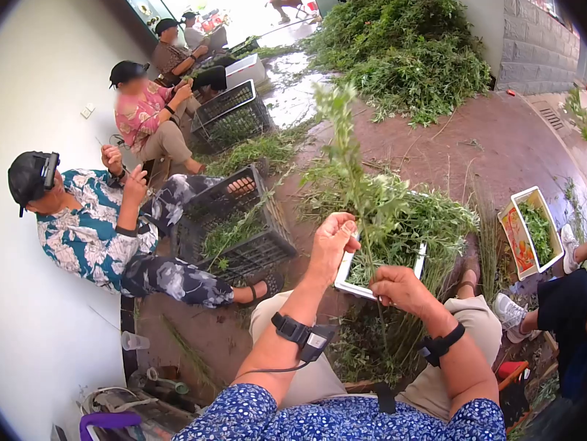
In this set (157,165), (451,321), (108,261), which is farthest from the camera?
(157,165)

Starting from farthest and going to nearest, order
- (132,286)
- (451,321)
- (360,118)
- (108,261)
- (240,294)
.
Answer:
(360,118)
(240,294)
(132,286)
(108,261)
(451,321)

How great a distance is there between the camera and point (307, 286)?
36.2cm

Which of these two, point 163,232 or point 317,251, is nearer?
point 317,251

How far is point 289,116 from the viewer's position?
141.5cm

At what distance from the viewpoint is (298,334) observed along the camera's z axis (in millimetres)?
343

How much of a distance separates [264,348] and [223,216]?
0.87m

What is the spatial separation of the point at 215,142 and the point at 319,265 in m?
1.34

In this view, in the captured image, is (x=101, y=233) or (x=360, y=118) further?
(x=360, y=118)

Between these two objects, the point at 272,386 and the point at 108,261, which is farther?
the point at 108,261

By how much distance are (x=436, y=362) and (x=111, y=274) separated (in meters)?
0.87

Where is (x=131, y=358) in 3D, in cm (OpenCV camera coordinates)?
(-95.2, 82.4, 89.1)

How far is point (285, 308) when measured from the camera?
36.4 centimetres

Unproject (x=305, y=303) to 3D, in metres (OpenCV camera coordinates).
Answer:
(0.020, 0.137, 0.356)

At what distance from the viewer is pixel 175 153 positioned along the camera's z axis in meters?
1.22

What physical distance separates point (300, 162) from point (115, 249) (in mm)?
981

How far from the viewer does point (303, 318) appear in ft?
1.16

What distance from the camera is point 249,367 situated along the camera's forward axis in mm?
320

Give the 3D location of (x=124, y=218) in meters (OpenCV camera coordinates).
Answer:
(-0.521, -0.005, 0.557)

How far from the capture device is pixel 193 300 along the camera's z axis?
67.1 centimetres

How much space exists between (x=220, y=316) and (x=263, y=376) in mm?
711

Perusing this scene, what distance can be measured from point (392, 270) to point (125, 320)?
4.714ft

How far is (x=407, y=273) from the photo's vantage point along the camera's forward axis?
34.7cm
